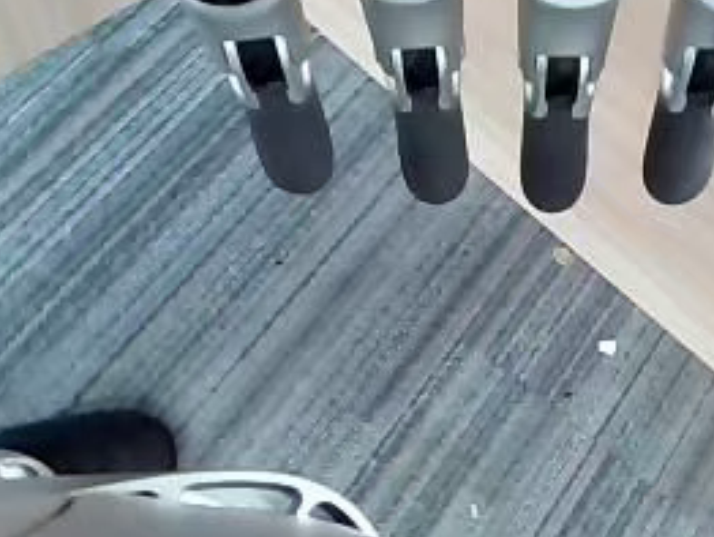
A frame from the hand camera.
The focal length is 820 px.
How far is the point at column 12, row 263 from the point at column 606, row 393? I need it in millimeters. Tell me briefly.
roughly 439 millimeters
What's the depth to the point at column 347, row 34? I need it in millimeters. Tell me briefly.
670 millimeters from the camera.
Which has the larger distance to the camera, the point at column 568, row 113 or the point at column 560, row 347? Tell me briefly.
That would be the point at column 560, row 347.
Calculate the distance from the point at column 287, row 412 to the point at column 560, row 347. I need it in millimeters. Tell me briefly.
That's roughly 220 millimeters.
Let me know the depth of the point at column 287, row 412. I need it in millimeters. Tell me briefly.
The point at column 287, row 412 sits about 611 millimeters away.
